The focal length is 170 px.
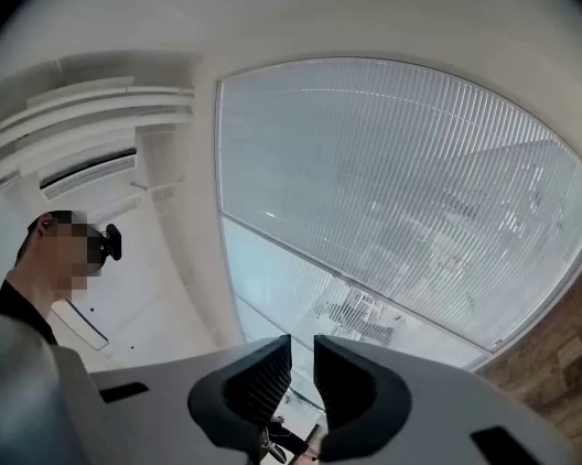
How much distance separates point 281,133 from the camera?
0.748 meters

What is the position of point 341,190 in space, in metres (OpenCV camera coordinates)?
(0.213, -0.185, 0.691)

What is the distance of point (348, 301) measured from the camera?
0.872 meters

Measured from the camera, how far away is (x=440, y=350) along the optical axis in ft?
1.974

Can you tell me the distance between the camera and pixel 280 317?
4.520 ft

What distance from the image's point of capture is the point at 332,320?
100.5 cm

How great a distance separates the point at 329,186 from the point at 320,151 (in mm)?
157

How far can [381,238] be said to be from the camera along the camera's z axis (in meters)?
0.656

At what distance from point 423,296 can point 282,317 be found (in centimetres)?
112.6

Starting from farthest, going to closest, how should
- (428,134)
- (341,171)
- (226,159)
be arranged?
(226,159) → (341,171) → (428,134)

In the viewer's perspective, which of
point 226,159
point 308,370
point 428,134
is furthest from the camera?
point 308,370

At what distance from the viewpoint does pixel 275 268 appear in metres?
1.144

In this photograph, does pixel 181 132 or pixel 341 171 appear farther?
pixel 181 132

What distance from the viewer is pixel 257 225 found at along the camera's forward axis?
1086 mm

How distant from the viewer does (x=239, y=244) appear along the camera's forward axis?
4.231 feet

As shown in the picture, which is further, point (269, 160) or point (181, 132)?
point (181, 132)

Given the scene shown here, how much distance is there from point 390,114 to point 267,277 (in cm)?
121.2

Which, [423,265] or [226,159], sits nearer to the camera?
[423,265]

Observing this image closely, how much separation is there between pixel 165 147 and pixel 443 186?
7.354 feet

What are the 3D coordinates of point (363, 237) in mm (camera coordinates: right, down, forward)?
(322, 18, 706)

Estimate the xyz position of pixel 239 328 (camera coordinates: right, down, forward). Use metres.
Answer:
(-0.778, 1.414, 2.174)

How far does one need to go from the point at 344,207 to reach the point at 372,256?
10.10 inches

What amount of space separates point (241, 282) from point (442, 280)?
5.011 feet
